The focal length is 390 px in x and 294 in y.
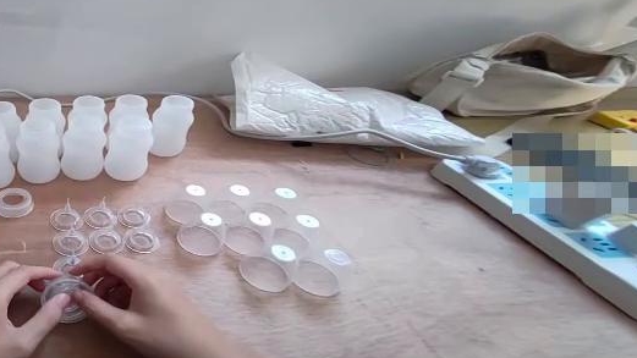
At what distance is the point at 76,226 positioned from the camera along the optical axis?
0.37 m

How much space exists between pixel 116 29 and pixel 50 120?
25.6 cm

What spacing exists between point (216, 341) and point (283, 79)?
0.44 metres

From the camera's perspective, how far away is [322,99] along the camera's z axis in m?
0.60

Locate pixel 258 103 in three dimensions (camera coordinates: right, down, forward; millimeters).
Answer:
(-57, -129, 569)

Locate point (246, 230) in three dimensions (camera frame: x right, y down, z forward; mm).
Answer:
(-64, 77, 476)

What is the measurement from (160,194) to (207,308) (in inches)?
6.28

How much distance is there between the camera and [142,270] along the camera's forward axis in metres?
0.30

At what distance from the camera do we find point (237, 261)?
428mm

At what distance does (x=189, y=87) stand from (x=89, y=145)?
0.31 metres

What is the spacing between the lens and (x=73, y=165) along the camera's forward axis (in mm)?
399

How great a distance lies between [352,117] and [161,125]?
24.8 centimetres

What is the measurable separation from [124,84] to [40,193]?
30.6 cm

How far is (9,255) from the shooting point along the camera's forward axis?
31.3 cm

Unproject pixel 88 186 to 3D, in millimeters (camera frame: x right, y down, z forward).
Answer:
(-228, 23, 421)

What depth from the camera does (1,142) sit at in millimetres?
324

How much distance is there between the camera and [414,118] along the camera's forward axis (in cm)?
69.4

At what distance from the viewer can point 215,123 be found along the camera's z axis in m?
0.61
